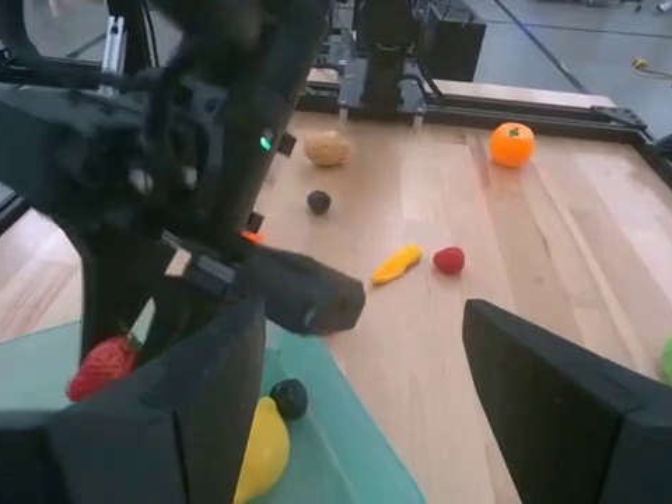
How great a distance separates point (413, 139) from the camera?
61.2 cm

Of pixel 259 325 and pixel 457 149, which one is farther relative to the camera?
pixel 457 149

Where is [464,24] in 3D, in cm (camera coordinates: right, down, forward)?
(61.4, -109.3, 215.6)

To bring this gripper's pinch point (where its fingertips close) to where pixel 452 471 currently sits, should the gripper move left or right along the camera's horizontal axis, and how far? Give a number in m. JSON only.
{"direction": "right", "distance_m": 0.061}

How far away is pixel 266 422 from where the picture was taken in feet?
0.792

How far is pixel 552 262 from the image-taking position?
433 mm

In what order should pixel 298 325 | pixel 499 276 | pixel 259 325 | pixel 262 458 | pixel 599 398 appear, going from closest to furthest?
pixel 599 398
pixel 259 325
pixel 298 325
pixel 262 458
pixel 499 276

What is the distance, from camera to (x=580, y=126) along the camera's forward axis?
25.37 inches

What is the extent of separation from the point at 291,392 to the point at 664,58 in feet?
16.416

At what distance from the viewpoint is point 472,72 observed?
7.607ft

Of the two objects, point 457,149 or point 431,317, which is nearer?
point 431,317

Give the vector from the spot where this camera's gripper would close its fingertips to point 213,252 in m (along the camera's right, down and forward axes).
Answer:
(-0.058, -0.017, 0.073)

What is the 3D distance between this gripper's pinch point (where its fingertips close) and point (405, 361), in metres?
0.235

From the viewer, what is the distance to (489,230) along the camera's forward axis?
0.466 meters

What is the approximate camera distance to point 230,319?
3.56 inches

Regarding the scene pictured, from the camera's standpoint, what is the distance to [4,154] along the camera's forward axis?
0.493 feet

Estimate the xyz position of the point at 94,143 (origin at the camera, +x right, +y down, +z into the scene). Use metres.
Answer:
(-0.077, -0.035, 0.141)

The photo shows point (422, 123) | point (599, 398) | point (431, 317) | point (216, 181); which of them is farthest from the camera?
point (422, 123)

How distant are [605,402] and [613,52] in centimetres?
501.1

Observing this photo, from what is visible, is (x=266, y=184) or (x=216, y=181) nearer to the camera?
(x=216, y=181)

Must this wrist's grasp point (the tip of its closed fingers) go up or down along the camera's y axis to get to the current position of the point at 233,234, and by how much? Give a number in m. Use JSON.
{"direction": "up", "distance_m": 0.025}

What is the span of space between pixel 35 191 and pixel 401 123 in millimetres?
559

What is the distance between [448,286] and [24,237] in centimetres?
38.8

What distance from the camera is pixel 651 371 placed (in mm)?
341

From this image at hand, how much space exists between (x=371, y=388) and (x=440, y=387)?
4.8 cm

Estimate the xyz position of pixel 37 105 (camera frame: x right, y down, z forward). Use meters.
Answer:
(-0.098, -0.048, 0.144)
